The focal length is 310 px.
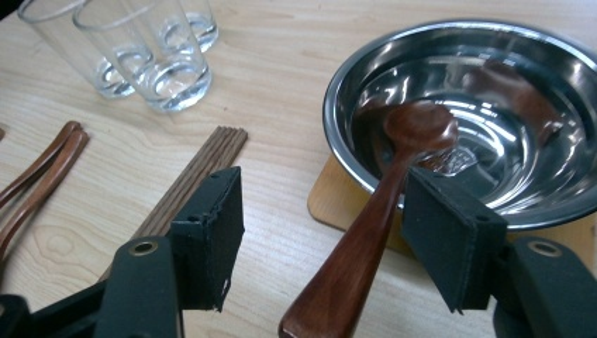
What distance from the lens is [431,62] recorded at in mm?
191

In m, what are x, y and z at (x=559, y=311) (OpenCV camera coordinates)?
(0.042, 0.023, 0.048)

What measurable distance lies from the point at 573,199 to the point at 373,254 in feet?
0.305

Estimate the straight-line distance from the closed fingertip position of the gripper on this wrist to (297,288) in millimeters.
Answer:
77

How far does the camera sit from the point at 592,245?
0.468 feet

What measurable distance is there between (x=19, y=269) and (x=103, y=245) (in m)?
0.062

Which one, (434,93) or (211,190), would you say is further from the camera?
(434,93)

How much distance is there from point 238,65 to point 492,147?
0.216 metres

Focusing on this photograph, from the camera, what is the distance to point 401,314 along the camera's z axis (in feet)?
0.480

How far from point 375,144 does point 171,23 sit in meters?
0.168

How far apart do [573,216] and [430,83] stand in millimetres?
113

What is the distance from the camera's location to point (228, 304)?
166mm

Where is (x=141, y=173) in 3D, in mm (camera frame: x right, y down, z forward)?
(-119, 4, 233)

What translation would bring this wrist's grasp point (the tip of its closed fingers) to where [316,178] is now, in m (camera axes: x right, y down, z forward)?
(0.003, -0.001, 0.087)

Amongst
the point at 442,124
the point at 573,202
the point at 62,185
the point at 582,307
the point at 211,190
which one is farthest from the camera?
the point at 62,185

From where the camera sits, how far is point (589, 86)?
144 mm

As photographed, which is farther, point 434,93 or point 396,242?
point 434,93

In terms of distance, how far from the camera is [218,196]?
0.081 m

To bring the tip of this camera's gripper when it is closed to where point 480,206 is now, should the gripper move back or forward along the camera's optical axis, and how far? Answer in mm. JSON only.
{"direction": "back", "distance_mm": 40}

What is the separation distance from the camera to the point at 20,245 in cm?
21.7

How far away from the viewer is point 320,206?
18.4 cm

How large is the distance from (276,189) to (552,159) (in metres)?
0.151

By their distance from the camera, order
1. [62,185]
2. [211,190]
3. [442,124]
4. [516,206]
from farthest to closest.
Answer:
1. [62,185]
2. [442,124]
3. [516,206]
4. [211,190]

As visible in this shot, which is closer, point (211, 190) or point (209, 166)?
point (211, 190)

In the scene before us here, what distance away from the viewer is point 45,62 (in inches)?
14.50

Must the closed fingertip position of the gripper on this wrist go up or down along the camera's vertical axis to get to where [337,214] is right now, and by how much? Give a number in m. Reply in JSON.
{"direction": "down", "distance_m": 0.020}

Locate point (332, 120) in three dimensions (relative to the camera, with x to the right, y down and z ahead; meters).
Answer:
(0.018, -0.025, 0.157)
